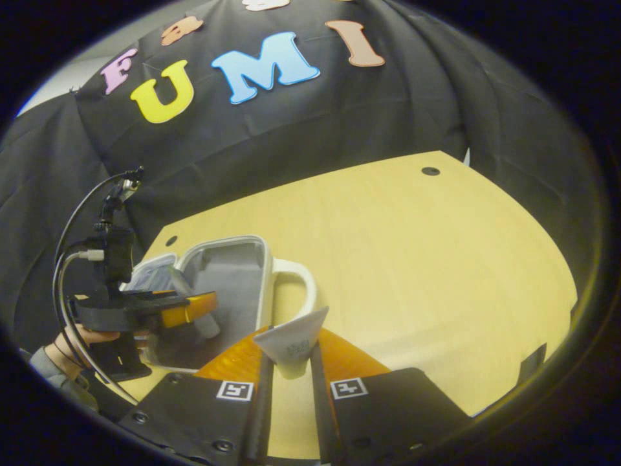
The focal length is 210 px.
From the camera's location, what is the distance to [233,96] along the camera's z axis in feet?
1.764

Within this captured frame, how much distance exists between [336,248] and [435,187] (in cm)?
32.6

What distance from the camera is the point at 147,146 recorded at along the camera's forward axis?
0.604m

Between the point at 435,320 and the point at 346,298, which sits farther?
the point at 346,298

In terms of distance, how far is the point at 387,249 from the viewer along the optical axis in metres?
0.352

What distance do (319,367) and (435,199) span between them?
1.541 ft

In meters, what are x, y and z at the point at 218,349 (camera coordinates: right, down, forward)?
(-0.137, 0.205, 0.248)

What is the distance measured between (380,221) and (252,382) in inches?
15.62

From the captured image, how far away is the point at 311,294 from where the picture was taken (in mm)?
267

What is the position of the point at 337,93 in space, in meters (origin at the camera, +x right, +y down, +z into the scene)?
(0.111, -0.544, 0.550)

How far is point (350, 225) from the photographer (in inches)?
16.73

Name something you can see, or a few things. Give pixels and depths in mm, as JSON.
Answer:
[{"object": "suitcase handle", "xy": [298, 285], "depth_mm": 341}, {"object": "green-and-white tube", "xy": [207, 325], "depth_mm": 252}, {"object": "small white tube", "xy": [292, 343], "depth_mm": 97}]

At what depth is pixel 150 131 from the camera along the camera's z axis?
565 millimetres

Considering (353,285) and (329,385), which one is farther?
(353,285)

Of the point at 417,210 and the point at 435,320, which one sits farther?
the point at 417,210

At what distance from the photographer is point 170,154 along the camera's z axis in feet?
2.133

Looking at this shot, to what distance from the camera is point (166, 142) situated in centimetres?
61.4

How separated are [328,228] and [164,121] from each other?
2.644 ft
